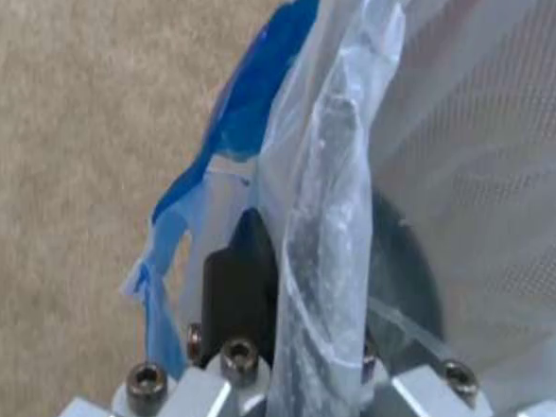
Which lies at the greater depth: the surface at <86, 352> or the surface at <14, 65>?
The surface at <14, 65>.
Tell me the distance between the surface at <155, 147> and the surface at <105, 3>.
5.7 in.
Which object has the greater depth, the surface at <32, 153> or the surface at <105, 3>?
The surface at <105, 3>.
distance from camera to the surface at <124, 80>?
19.2 in.
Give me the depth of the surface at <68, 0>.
19.5 in.
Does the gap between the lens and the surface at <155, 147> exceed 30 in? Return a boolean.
False
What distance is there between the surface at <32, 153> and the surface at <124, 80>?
4.4 in.
